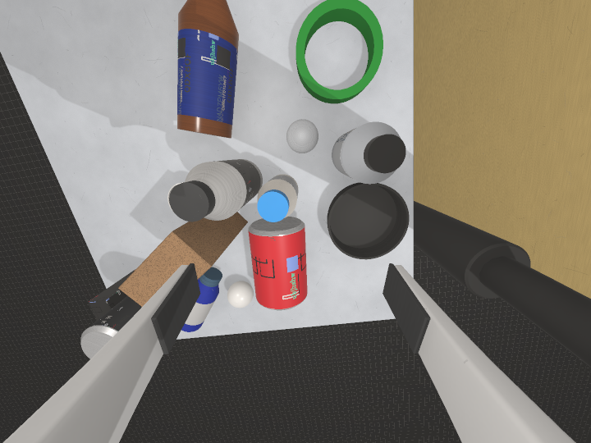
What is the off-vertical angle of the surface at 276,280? 89 degrees
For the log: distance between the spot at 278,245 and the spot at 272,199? 0.071 m
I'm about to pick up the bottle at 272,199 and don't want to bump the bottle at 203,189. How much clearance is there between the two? 0.008 m
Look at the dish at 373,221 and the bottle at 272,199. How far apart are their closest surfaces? 0.046 m
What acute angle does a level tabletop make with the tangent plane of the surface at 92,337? 0 degrees
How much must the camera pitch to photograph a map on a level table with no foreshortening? 17 degrees
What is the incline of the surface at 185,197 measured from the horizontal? 0 degrees
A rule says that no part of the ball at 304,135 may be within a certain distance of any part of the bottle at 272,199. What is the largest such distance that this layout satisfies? 0.032 m
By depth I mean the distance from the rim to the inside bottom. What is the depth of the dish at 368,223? 0.028 m
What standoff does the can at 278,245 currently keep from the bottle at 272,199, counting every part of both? 0.016 m
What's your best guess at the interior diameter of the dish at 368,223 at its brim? 0.099 m
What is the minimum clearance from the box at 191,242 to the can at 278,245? 0.010 m
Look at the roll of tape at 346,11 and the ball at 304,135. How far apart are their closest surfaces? 0.029 m
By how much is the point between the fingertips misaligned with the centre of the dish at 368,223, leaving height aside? 0.096 m
